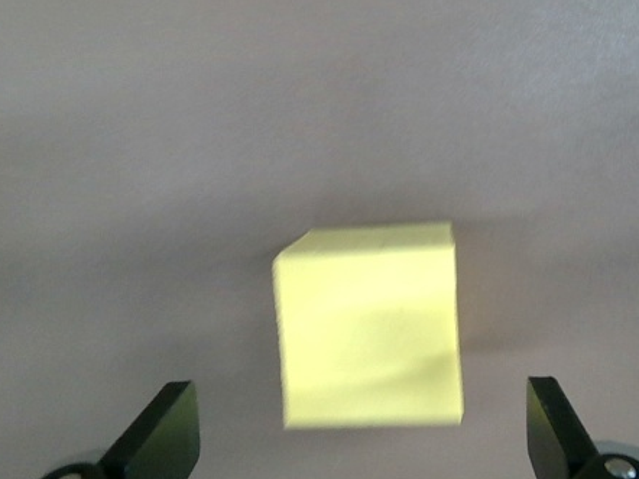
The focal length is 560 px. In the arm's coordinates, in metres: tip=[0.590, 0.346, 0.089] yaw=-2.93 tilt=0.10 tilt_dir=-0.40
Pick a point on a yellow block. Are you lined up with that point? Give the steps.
Yellow block: pixel (365, 297)
Going straight down, the gripper lands at: (374, 354)
Gap right in the picture ≈ -0.003 m
Gap up in the picture ≈ 0.020 m
Picture right, in the arm's axes = (cos(yaw), sin(yaw)) = (cos(-2.93), sin(-2.93)) = (-0.978, -0.210)
Picture up, in the arm's axes = (-sin(yaw), cos(yaw)) = (0.210, -0.978)
Move = gap right × picture right + gap up × picture up = -0.003 × (-0.978, -0.210) + 0.020 × (0.210, -0.978) = (0.007, -0.019) m
Target = tip + move = (0.590, 0.346) + (0.007, -0.019) = (0.597, 0.327) m
Distance to move = √(0.007² + (-0.019)²) = 0.02025 m
Lined up (within 0.02 m)? 0.02025 ≥ 0.02, so no
